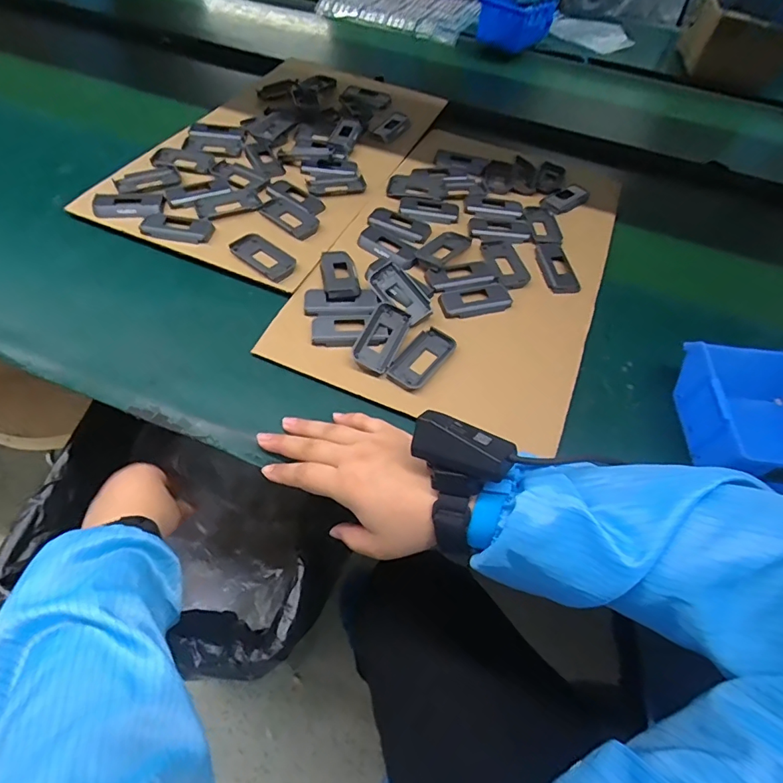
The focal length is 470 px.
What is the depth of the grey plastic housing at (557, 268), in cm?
55.6
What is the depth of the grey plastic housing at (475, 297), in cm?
51.0
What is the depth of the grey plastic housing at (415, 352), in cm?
46.5
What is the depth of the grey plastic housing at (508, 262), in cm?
55.1
